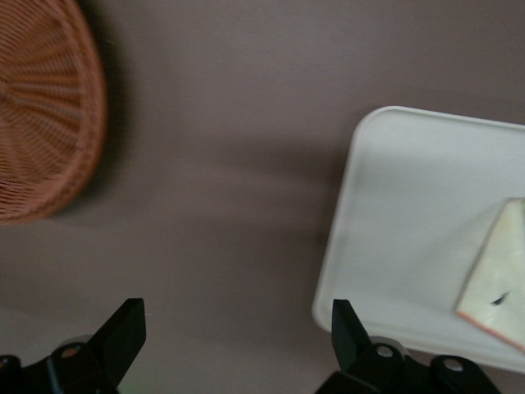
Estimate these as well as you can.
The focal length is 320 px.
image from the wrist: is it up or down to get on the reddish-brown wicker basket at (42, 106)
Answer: Up.
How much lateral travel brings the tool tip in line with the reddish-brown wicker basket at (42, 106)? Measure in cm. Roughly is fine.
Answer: 23 cm left.
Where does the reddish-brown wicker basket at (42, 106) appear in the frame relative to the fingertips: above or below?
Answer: Above.
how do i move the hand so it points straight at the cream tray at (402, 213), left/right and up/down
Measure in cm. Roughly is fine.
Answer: 16 cm right and 1 cm up.
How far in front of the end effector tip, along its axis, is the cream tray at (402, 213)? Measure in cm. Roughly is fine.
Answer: 17 cm.
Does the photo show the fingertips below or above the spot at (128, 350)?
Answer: Above.
